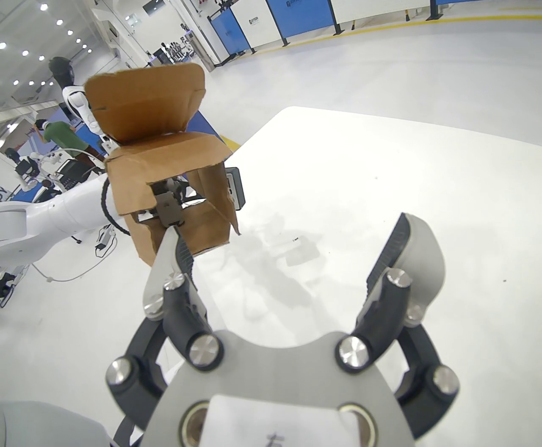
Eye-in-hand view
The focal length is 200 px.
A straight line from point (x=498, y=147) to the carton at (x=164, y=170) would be 0.53 m long.
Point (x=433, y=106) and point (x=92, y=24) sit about 7.63 m from each other.
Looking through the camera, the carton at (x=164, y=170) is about 0.13 m away.
